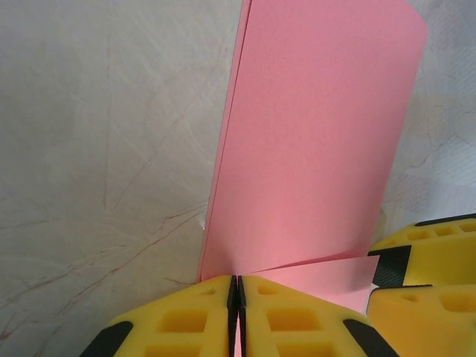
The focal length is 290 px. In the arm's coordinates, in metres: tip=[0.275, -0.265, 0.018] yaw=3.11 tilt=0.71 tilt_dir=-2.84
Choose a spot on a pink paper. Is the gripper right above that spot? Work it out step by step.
Pink paper: pixel (326, 67)
Where the gripper would land: (232, 287)
Offset right in the picture ≈ 0.039 m
Offset up in the picture ≈ 0.070 m
Picture right, in the arm's axes = (cos(yaw), sin(yaw)) = (cos(3.11), sin(3.11)) = (-1.000, 0.032)
Picture up, in the arm's axes = (-sin(yaw), cos(yaw)) = (-0.032, -1.000)
Move = offset right × picture right + offset up × picture up = 0.039 × (-1.000, 0.032) + 0.070 × (-0.032, -1.000) = (-0.041, -0.069) m
Goal = tip + move = (0.275, -0.265) + (-0.041, -0.069) = (0.234, -0.334) m
Distance to move = √((-0.041)² + (-0.069)²) = 0.080 m
Lined up (within 0.02 m)? 0.080 ≥ 0.02, so no
